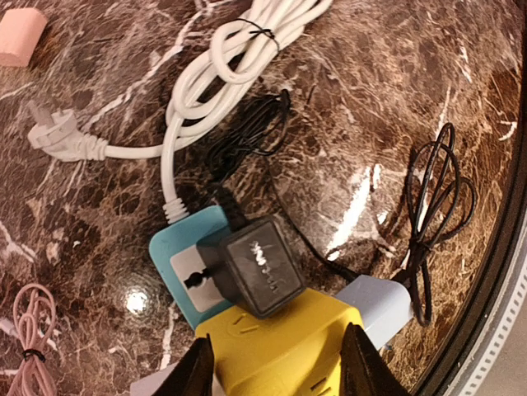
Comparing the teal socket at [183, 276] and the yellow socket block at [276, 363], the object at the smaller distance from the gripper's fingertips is the yellow socket block.
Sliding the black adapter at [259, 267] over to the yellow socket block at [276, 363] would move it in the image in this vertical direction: down.
